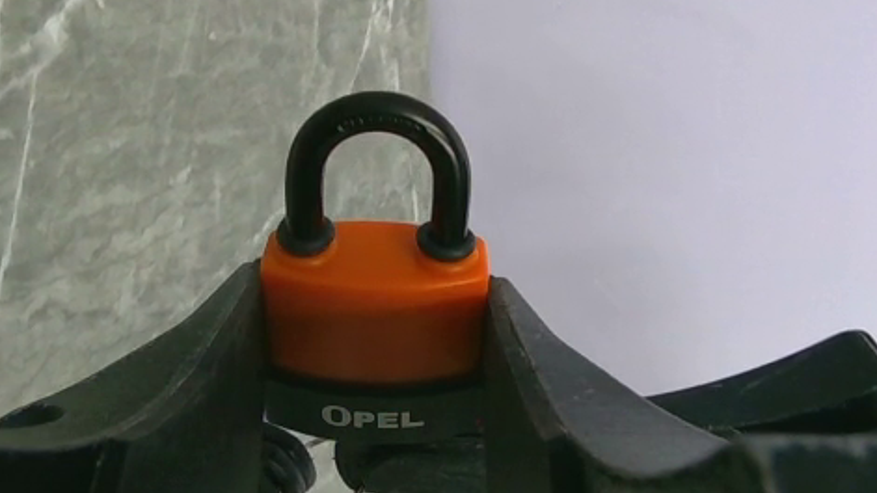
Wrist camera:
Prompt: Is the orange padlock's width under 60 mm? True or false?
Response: True

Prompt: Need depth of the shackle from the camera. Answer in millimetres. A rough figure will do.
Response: 122

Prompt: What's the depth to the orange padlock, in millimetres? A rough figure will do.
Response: 129

